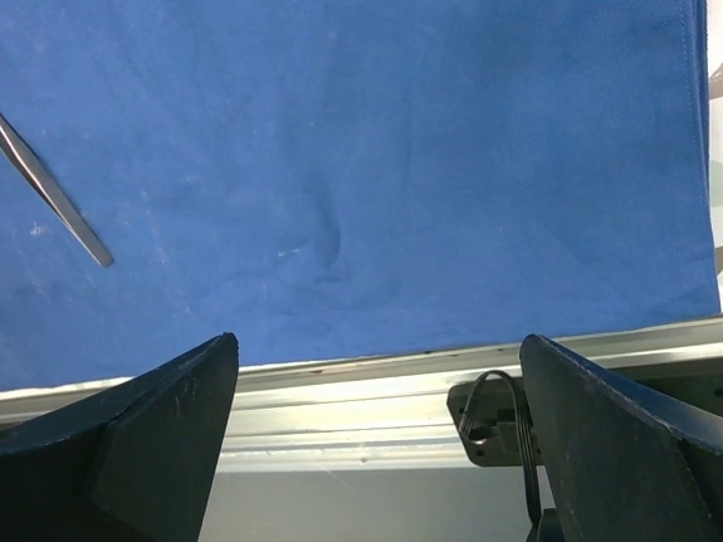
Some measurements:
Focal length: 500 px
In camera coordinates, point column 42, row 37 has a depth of 25 centimetres.
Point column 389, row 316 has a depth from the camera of 29 centimetres.
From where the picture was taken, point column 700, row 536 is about 6 centimetres away.
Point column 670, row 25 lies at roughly 17 centimetres from the camera.
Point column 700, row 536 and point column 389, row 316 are 23 centimetres apart.
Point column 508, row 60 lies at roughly 20 centimetres from the camera.
